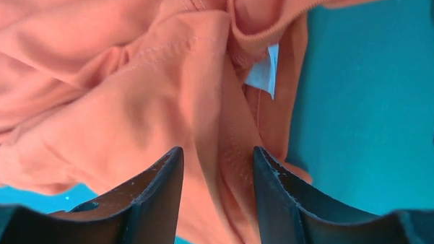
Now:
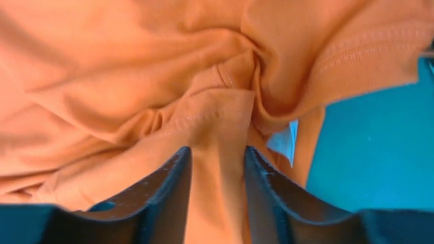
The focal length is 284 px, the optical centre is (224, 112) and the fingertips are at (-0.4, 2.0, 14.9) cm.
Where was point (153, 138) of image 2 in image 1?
[117, 75]
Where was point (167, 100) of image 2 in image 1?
[134, 35]
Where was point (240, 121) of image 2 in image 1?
[212, 49]
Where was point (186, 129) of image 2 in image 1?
[153, 62]
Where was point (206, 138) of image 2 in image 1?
[177, 73]
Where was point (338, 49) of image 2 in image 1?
out of view
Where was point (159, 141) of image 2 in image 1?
[124, 76]
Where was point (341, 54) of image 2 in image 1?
out of view
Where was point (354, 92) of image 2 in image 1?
out of view
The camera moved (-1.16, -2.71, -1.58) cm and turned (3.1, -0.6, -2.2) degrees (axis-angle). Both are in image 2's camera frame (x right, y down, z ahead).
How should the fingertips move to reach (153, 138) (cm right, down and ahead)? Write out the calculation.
Match in image 1: (117, 75)
Lens distortion: small
Without the rotation = (117, 75) rotated by (-3.1, 0.6, 2.2) degrees = (122, 87)
Shift in y = 87 - 138 = -51 px
Pixels from centre = 87 - 112 = -25 px
Depth = (focal length * move down - pixels from centre * move ahead) / shift = (284 * (-2.71) - (-25) * (-1.58)) / (-51) = (-769.64 - 39.5) / (-51) = -809.14 / (-51) = 15.9 cm
Right of the camera = (x - centre x) * depth / focal length = (153 - 224) * 15.9 / 284 = -4.0 cm
Down from the camera = (y - centre y) * depth / focal length = (138 - 112) * 15.9 / 284 = 1.5 cm
From the fingertips = (right, down, depth) - fingertips = (-4.0, 1.5, 15.9) - (-0.4, 2.0, 14.9) = (-3.6, -0.5, 1.0) cm
Between the fingers? maybe
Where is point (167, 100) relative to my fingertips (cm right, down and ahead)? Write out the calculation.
Match in image 1: (134, 35)
Lens distortion: small
Without the rotation = (134, 35) rotated by (-3.1, 0.6, 2.2) degrees = (141, 48)
Shift in y = 48 - 100 = -52 px
Pixels from centre = 48 - 112 = -64 px
Depth = (focal length * move down - pixels from centre * move ahead) / shift = (284 * (-2.71) - (-64) * (-1.58)) / (-52) = (-769.64 - 101.12) / (-52) = -870.76 / (-52) = 16.7 cm
Right of the camera = (x - centre x) * depth / focal length = (167 - 224) * 16.7 / 284 = -3.4 cm
Down from the camera = (y - centre y) * depth / focal length = (100 - 112) * 16.7 / 284 = -0.7 cm
From the fingertips = (right, down, depth) - fingertips = (-3.4, -0.7, 16.7) - (-0.4, 2.0, 14.9) = (-3.0, -2.7, 1.8) cm
Between the fingers? no
